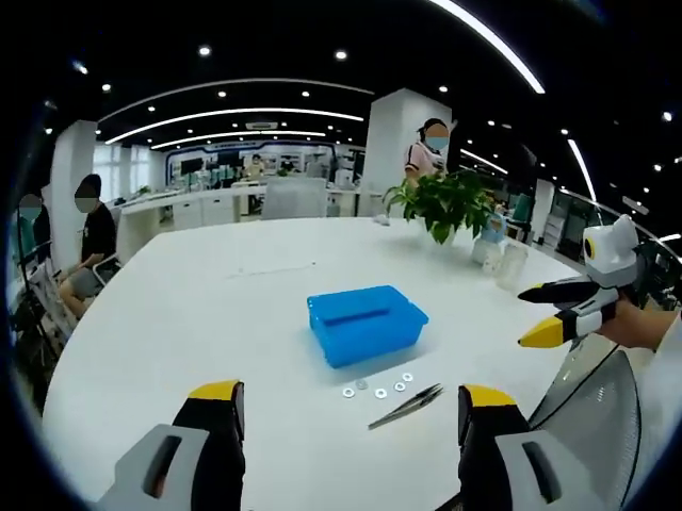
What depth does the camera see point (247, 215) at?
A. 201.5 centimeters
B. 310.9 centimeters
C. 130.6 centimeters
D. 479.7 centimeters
B
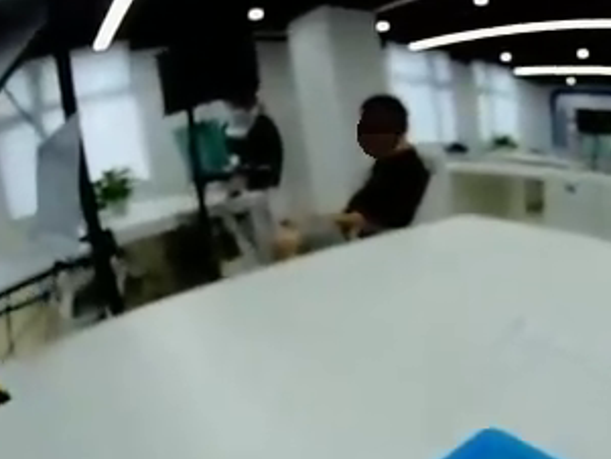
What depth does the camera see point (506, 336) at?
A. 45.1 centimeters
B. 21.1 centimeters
A
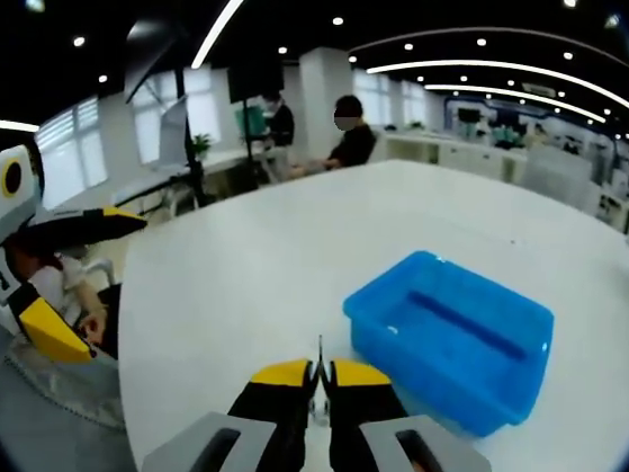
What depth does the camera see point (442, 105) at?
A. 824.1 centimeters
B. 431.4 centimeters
B
